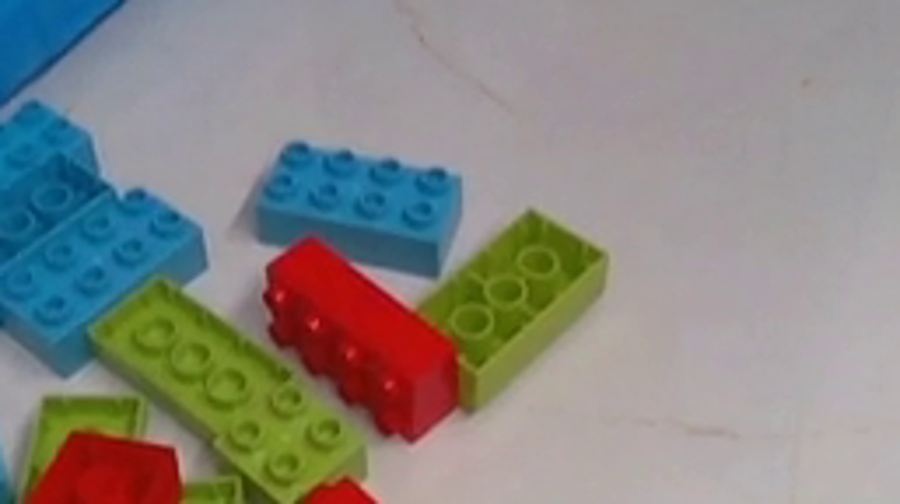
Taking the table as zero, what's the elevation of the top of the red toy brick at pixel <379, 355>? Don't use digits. Thirty-two millimetres
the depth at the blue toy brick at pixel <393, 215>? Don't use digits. Four hundred forty-nine millimetres
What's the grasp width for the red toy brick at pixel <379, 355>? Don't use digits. Thirty millimetres
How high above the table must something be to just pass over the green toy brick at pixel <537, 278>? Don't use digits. Twenty-two millimetres
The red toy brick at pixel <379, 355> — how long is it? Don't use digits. Sixty-eight millimetres
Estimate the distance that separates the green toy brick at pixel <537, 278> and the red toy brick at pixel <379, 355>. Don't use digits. Sixty-one millimetres
